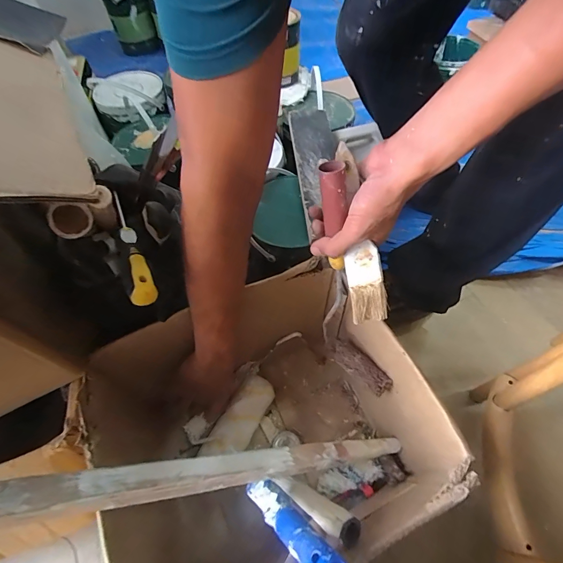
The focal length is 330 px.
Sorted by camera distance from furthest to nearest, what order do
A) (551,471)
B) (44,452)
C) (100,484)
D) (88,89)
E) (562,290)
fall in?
(88,89), (562,290), (551,471), (44,452), (100,484)

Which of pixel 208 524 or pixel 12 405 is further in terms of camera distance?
pixel 208 524

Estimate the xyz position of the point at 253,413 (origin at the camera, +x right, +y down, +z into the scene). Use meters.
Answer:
(-0.046, 0.221, 0.556)

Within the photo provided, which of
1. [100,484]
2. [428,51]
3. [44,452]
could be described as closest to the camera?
[100,484]

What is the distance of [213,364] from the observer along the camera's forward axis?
1.435 ft

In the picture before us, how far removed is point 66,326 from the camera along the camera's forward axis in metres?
0.38

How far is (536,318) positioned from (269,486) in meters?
0.64

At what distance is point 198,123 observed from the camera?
243mm

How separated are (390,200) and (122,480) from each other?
0.33 m

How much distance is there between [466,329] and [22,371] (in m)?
0.74

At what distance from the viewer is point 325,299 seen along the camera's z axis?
517 millimetres

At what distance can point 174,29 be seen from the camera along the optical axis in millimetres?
208

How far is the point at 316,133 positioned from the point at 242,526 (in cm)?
66.8

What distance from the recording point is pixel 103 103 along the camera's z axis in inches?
34.63

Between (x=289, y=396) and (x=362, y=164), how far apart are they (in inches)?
17.29

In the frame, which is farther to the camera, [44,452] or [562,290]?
[562,290]

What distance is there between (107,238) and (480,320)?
27.94 inches

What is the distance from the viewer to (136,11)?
4.650ft

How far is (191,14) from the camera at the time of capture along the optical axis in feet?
0.65

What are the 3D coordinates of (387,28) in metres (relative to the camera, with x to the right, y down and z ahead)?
(0.137, -0.329, 0.433)

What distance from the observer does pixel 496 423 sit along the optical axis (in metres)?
0.45

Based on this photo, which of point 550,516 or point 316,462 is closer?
point 316,462

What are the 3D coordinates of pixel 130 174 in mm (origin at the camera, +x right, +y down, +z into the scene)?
(-208, -147, 459)
